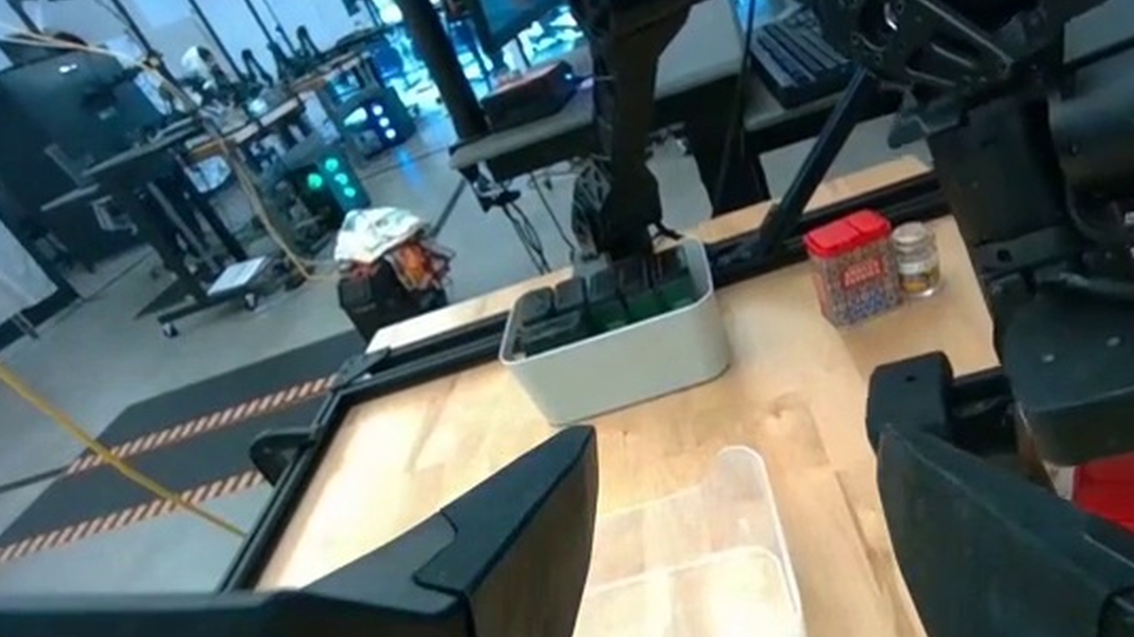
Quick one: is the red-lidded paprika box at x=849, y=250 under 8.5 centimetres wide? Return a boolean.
True
